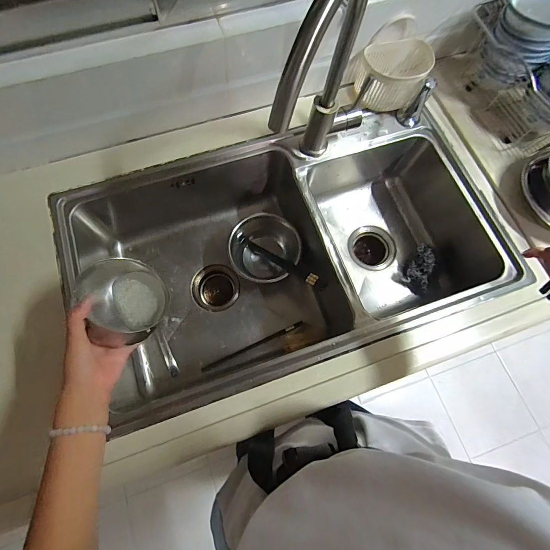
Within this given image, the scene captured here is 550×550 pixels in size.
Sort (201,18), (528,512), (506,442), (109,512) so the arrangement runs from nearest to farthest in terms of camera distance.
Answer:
(528,512), (201,18), (109,512), (506,442)

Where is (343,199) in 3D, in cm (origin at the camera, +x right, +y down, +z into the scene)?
(17.0, -19.4, 82.1)

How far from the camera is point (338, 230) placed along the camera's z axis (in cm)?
79.8

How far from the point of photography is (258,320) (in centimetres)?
72.7

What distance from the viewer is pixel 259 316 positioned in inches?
28.82

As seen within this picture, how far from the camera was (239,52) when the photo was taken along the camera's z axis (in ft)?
1.71

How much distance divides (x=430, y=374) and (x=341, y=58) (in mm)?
1316

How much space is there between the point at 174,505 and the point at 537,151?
4.904 ft

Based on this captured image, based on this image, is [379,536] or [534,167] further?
[534,167]

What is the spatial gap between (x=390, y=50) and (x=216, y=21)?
36.4cm

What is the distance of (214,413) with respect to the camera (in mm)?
489

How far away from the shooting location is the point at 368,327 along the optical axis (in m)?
0.56

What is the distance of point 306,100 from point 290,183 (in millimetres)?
161

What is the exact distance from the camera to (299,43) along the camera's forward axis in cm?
28.4

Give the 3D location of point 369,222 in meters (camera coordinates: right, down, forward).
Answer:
(0.229, -0.132, 0.801)

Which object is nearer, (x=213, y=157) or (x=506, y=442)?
(x=213, y=157)

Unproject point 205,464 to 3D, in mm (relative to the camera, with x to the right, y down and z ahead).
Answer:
(-268, 714, 1257)

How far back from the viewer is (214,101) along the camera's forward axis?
59.7 cm

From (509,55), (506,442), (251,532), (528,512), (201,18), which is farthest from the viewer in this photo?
(506,442)

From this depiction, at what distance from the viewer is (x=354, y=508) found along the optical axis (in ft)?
0.82

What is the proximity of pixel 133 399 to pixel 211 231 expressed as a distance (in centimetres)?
39.4

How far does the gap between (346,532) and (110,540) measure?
127.0cm

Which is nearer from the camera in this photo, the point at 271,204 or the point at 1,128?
the point at 1,128
